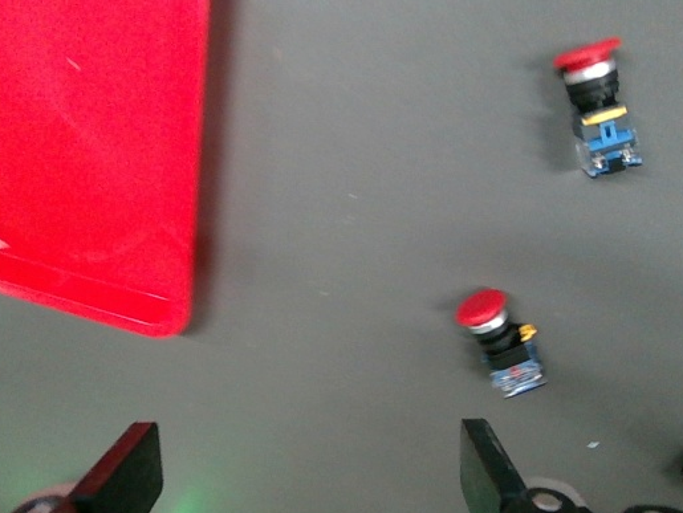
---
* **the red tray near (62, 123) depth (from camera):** 42.8 cm
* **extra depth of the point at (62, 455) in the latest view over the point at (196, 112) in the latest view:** 19.4 cm
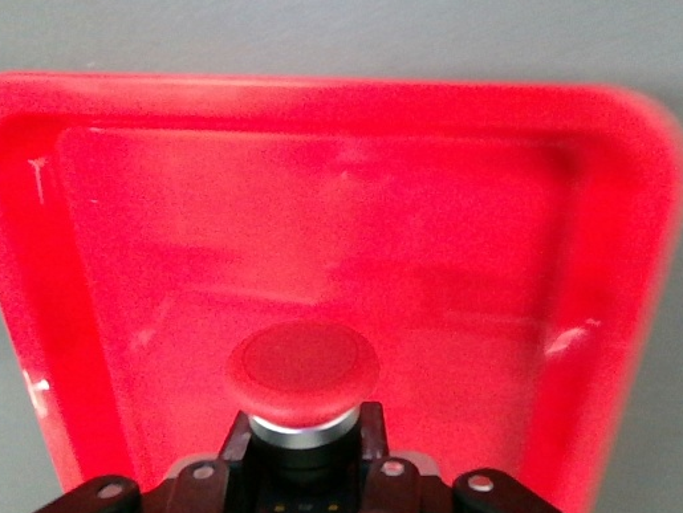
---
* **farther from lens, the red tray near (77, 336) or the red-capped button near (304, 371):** the red tray
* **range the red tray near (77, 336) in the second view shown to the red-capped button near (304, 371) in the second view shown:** 17.1 cm
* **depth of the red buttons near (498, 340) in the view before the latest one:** 36.8 cm
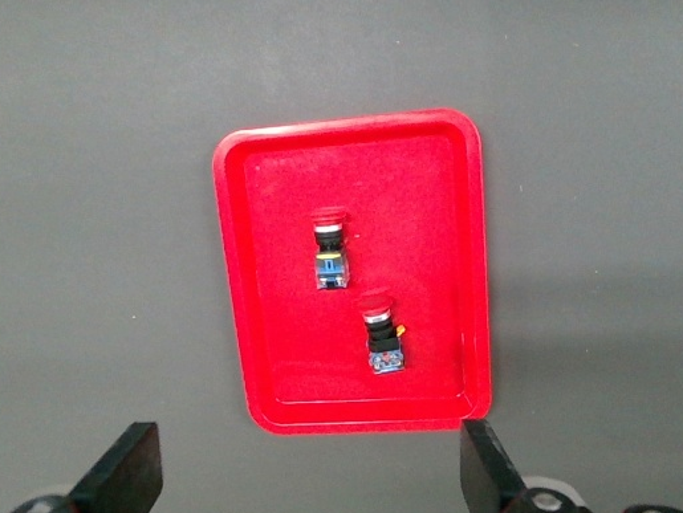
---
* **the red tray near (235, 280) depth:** 54.8 cm
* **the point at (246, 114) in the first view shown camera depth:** 38.7 cm
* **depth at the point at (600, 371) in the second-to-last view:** 19.9 cm
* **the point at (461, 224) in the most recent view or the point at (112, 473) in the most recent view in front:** the point at (112, 473) in the most recent view
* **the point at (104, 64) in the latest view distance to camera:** 53.6 cm
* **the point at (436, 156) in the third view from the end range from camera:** 36.6 cm
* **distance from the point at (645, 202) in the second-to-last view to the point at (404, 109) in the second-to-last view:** 8.5 cm
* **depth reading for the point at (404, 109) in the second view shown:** 17.0 cm
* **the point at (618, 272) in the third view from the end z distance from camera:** 36.1 cm
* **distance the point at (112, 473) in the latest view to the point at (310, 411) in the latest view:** 47.5 cm
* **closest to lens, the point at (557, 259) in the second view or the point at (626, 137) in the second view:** the point at (626, 137) in the second view
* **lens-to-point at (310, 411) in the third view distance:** 57.9 cm
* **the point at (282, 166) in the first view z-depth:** 39.5 cm
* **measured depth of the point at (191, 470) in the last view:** 62.4 cm
